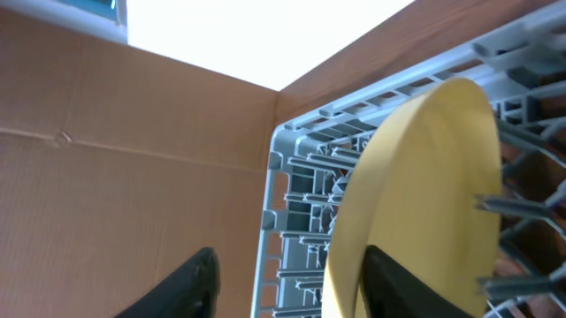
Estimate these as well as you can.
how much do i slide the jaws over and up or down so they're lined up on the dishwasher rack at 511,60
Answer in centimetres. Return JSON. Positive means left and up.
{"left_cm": -16.1, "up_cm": 4.7}

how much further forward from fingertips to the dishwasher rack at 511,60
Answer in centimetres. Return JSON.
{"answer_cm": 14.2}

